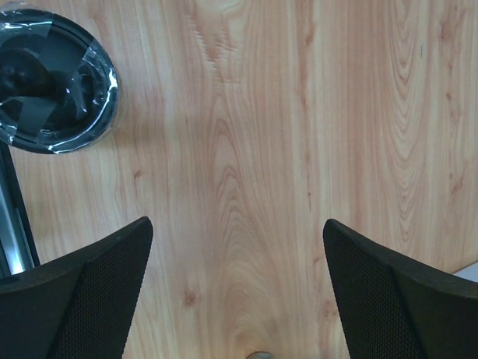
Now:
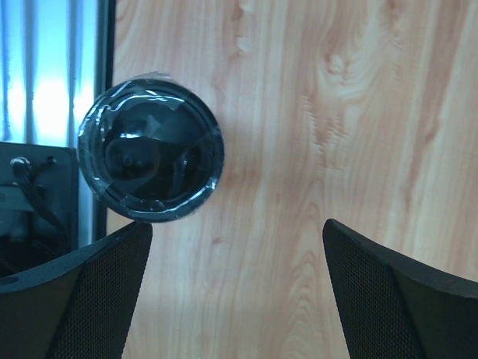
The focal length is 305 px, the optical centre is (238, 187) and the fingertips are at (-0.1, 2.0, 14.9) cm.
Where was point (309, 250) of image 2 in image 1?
[228, 164]
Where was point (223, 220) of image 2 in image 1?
[138, 152]
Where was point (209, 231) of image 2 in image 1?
[127, 166]
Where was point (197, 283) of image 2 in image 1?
[129, 217]
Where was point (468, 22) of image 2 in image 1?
out of view
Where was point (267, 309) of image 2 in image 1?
[203, 227]
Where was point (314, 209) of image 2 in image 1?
[222, 124]
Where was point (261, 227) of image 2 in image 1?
[177, 152]
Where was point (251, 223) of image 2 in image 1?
[167, 149]
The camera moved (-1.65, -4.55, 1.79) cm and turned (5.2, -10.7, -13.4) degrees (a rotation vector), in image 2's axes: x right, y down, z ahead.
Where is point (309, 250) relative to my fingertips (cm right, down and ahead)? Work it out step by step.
In image 1: (228, 164)
Lens distortion: small
Corrected for the turn = (228, 164) rotated by (-5.2, 10.7, 13.4) degrees = (287, 196)
Parallax in y = 196 - 250 = -54 px
Pixels from centre = 196 - 187 = 9 px
Depth = (focal length * move down - pixels from centre * move ahead) / parallax = (305 * (-4.55) - 9 * 1.79) / (-54) = (-1387.75 - 16.11) / (-54) = -1403.86 / (-54) = 26.0 cm
Right of the camera = (x - centre x) * depth / focal length = (309 - 238) * 26.0 / 305 = 6.1 cm
Down from the camera = (y - centre y) * depth / focal length = (250 - 187) * 26.0 / 305 = 5.4 cm
From the fingertips = (right, down, depth) - fingertips = (6.1, 5.4, 26.0) - (-0.1, 2.0, 14.9) = (6.2, 3.4, 11.1) cm
Between the fingers? no
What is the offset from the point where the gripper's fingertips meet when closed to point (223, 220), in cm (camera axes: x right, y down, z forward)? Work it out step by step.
In image 1: (138, 152)
Lens distortion: small
Corrected for the turn = (138, 152) rotated by (-5.2, 10.7, 13.4) degrees = (205, 166)
Parallax in y = 166 - 220 = -54 px
Pixels from centre = 166 - 187 = -21 px
Depth = (focal length * move down - pixels from centre * move ahead) / parallax = (305 * (-4.55) - (-21) * 1.79) / (-54) = (-1387.75 - (-37.59)) / (-54) = -1350.16 / (-54) = 25.0 cm
Right of the camera = (x - centre x) * depth / focal length = (223 - 238) * 25.0 / 305 = -1.2 cm
Down from the camera = (y - centre y) * depth / focal length = (220 - 187) * 25.0 / 305 = 2.7 cm
From the fingertips = (right, down, depth) - fingertips = (-1.2, 2.7, 25.0) - (-0.1, 2.0, 14.9) = (-1.1, 0.7, 10.1) cm
Between the fingers? no
